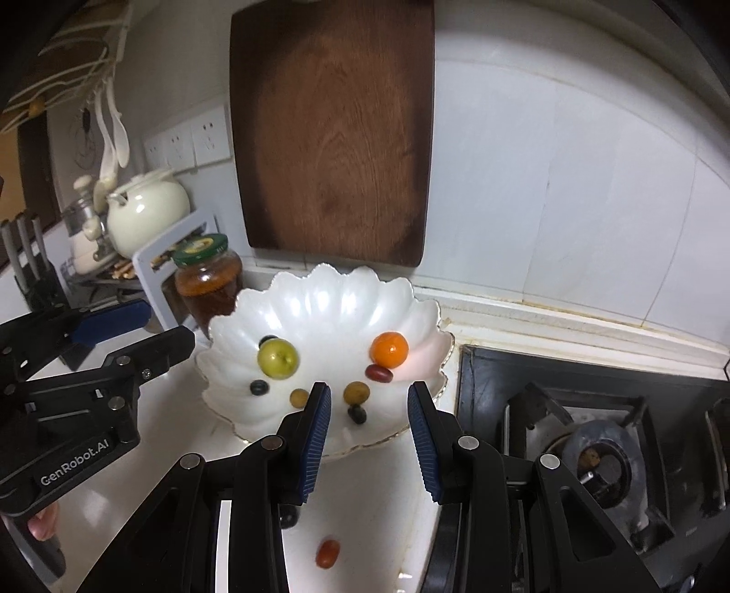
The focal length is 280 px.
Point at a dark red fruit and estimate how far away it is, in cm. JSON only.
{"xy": [378, 373], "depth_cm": 31.1}
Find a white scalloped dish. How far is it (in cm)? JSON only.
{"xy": [329, 297], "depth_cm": 40.4}
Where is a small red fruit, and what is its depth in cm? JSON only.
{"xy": [327, 552], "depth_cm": 16.6}
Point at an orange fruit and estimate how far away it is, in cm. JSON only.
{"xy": [388, 350], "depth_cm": 31.5}
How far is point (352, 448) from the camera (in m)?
0.206
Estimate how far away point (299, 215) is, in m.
0.352
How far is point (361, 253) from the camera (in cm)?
36.0
